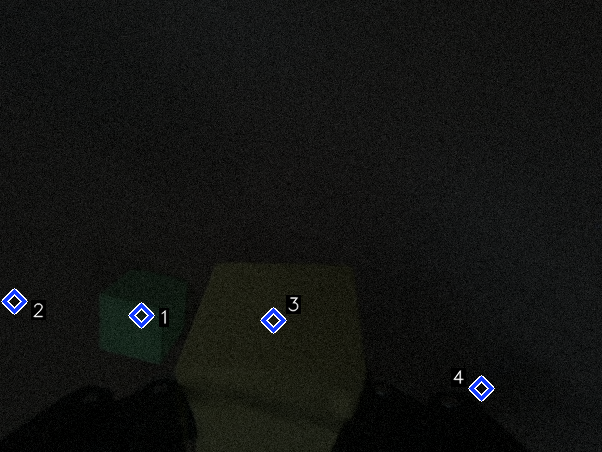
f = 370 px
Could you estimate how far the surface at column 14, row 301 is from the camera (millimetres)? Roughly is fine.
395
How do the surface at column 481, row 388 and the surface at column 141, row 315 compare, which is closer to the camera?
surface at column 141, row 315
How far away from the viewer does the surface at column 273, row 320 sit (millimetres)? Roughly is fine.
130
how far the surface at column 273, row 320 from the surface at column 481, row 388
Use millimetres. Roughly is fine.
381
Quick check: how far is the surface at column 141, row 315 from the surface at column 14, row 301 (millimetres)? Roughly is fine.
184
